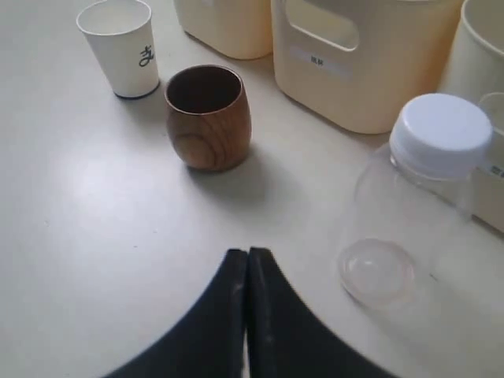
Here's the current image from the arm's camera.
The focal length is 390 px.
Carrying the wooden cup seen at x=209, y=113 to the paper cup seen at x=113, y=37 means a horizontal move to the left in the frame.
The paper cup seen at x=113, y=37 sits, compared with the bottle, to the left in the photo.
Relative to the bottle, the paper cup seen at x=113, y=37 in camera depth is farther.
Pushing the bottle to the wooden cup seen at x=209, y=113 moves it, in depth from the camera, farther
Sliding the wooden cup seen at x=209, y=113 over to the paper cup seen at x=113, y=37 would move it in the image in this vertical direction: up.
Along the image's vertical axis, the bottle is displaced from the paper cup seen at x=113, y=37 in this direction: down.
